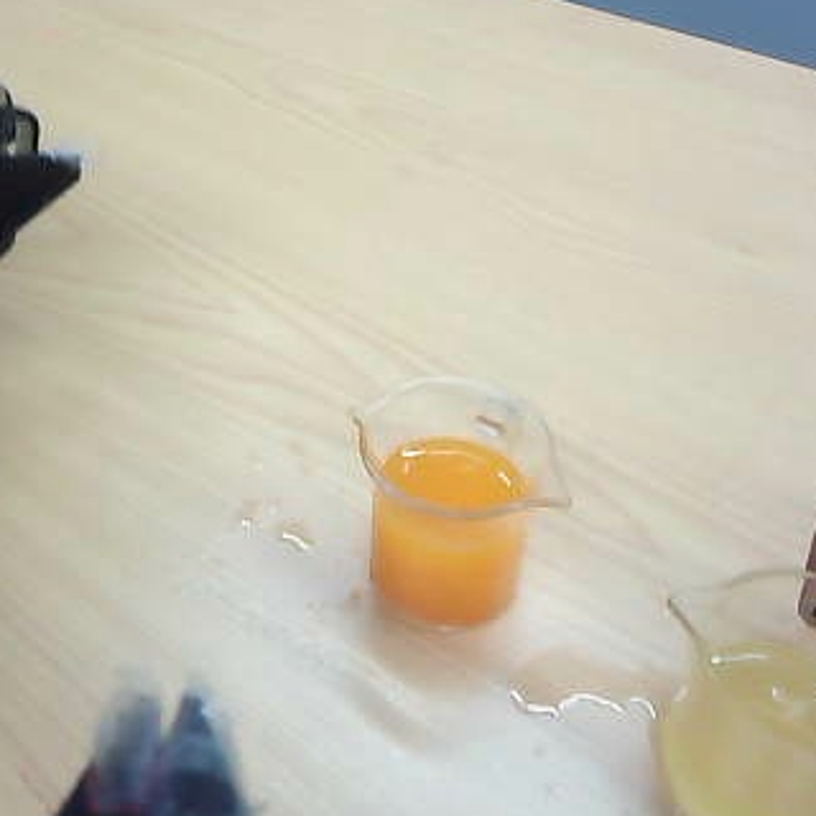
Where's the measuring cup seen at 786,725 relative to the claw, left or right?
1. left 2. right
2. right
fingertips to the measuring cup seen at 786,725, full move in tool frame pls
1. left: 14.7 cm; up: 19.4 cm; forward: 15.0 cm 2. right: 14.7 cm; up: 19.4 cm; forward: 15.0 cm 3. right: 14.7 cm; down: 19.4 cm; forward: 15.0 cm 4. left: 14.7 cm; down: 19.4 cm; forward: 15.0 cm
3. right: 14.7 cm; down: 19.4 cm; forward: 15.0 cm
